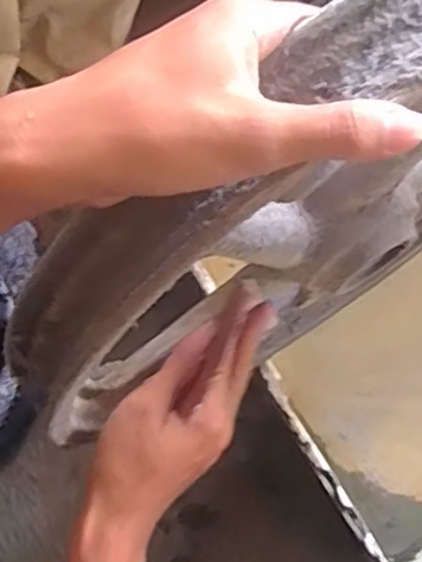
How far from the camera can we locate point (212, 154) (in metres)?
0.242

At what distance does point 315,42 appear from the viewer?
0.272 meters

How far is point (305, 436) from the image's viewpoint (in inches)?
26.39

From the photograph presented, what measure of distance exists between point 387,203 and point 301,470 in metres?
0.438

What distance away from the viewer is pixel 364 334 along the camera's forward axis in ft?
2.528

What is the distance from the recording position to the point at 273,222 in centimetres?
38.0

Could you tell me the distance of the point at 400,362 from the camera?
76.2cm

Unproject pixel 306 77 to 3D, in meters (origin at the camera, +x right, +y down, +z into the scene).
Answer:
(0.039, -0.082, 0.277)

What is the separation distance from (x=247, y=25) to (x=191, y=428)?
26.1cm

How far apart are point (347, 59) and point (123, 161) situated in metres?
0.105

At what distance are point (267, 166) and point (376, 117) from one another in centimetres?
4.3

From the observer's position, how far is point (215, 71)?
247 millimetres

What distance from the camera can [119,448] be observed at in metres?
0.436

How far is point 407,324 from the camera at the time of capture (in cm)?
77.6

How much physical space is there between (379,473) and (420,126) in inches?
21.97

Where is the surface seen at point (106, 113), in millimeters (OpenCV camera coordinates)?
(-35, -57, 238)

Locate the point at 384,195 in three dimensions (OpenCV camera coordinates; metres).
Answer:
(0.108, -0.054, 0.430)
